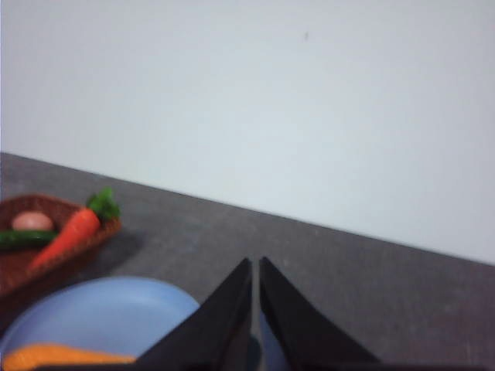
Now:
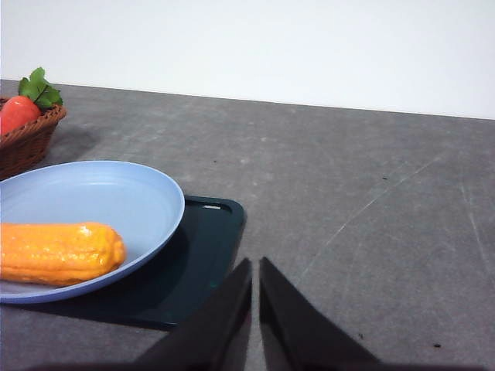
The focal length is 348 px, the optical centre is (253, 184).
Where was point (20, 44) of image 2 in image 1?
[89, 143]
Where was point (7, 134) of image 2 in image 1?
[72, 249]
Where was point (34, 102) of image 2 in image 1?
[97, 215]
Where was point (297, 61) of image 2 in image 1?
[324, 189]
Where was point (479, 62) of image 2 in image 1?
out of view
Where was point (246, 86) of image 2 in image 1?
[276, 203]
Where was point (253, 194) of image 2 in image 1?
hidden
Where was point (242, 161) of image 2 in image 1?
hidden
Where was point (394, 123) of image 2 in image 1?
[411, 259]
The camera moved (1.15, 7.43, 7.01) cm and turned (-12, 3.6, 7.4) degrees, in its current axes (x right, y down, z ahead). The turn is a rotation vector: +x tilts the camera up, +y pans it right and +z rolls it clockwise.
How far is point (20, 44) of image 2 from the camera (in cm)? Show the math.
In image 1: (89, 143)
Lens distortion: small
Corrected for the turn = (89, 143) rotated by (12, -3.6, -7.4) degrees = (44, 89)
Shift in y = 89 - 44 = 45 px
Pixels from centre = 89 - 184 = -95 px
Depth = (focal length * move down - pixels from centre * move ahead) / shift = (348 * 7.43 - (-95) * 7.01) / 45 = (2585.64 - (-665.95)) / 45 = 3251.59 / 45 = 72.3 cm
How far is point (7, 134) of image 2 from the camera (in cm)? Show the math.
In image 1: (72, 249)
Lens distortion: small
Corrected for the turn = (72, 249) rotated by (12, -3.6, -7.4) degrees = (53, 201)
Shift in y = 201 - 134 = 67 px
Pixels from centre = 201 - 184 = 17 px
Depth = (focal length * move down - pixels from centre * move ahead) / shift = (348 * 7.43 - 17 * 7.01) / 67 = (2585.64 - 119.17) / 67 = 2466.47 / 67 = 36.8 cm
